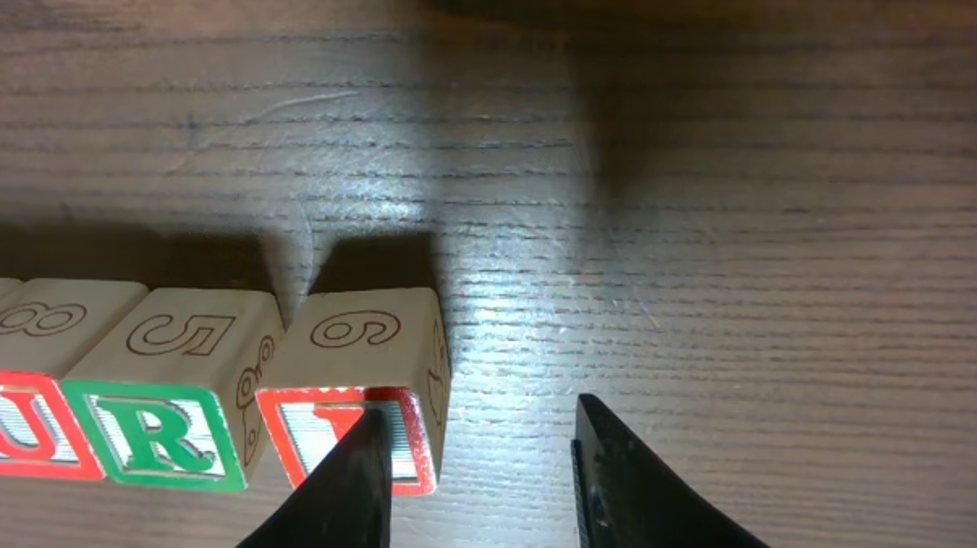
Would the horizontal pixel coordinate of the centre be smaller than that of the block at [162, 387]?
no

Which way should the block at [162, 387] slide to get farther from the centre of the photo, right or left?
left

